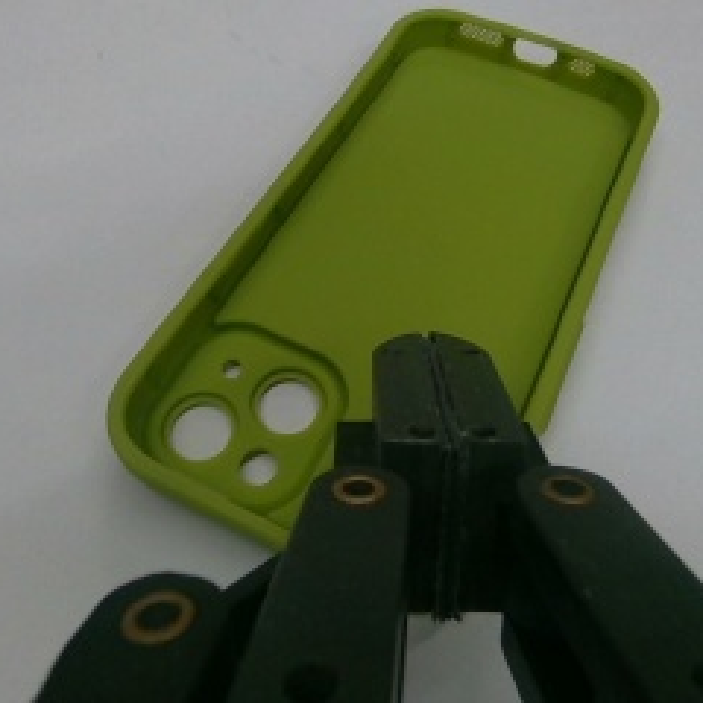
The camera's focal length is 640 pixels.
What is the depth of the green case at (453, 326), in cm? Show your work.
Physical size ≈ 8.0 cm
Edge pixels: (273, 185), (552, 404)
Size in the image = √((552 - 273)² + (404 - 185)²) = 355 px
Distance from the camera = focal length × physical size / size in the image = 640 × 8.0 / 355 = 14.4 cm
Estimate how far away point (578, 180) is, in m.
0.17
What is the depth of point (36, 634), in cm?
10.9
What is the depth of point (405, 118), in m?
0.17
